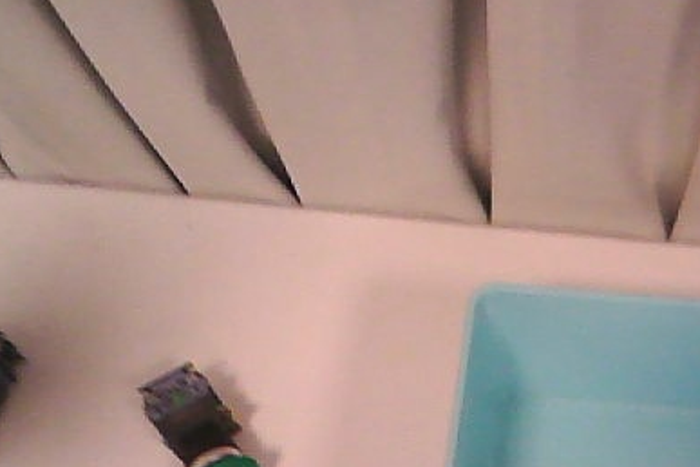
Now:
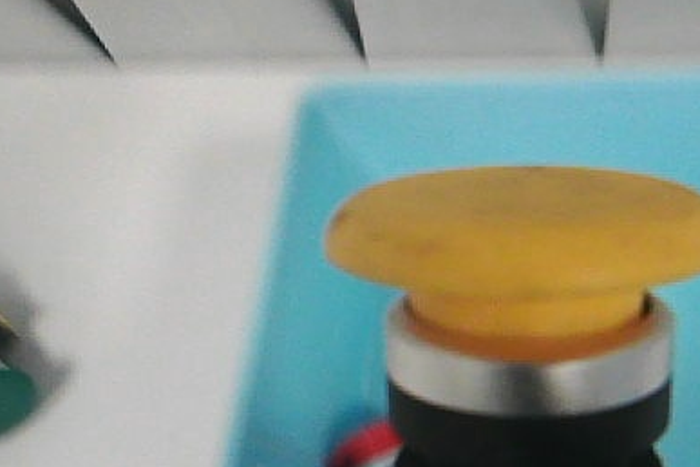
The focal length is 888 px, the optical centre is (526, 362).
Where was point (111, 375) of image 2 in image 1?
[303, 459]
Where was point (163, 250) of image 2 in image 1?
[340, 365]
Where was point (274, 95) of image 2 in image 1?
[423, 247]
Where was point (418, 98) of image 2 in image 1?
[554, 303]
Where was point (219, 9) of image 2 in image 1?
[394, 188]
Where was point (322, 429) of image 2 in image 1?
out of view
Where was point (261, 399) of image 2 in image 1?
out of view
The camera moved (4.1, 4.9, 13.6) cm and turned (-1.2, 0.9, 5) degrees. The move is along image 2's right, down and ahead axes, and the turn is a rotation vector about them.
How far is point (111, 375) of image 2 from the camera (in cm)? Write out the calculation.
Match in image 1: (303, 459)
Lens distortion: small
Without the rotation = (303, 459) rotated by (1.2, -0.9, -5) degrees = (297, 460)
Shift in x = 297 - 111 = 186 px
Pixels from centre = 297 - 526 = -229 px
Depth = (focal length * move right - pixels from centre * move ahead) / shift = (888 * 4.1 - (-229) * 13.6) / 186 = (3640.8 - (-3114.4)) / 186 = 6755.2 / 186 = 36.3 cm
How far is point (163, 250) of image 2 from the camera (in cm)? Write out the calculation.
Match in image 1: (340, 365)
Lens distortion: small
Without the rotation = (340, 365) rotated by (1.2, -0.9, -5) degrees = (326, 363)
Shift in x = 326 - 163 = 163 px
Pixels from centre = 326 - 526 = -200 px
Depth = (focal length * move right - pixels from centre * move ahead) / shift = (888 * 4.1 - (-200) * 13.6) / 163 = (3640.8 - (-2720)) / 163 = 6360.8 / 163 = 39.0 cm
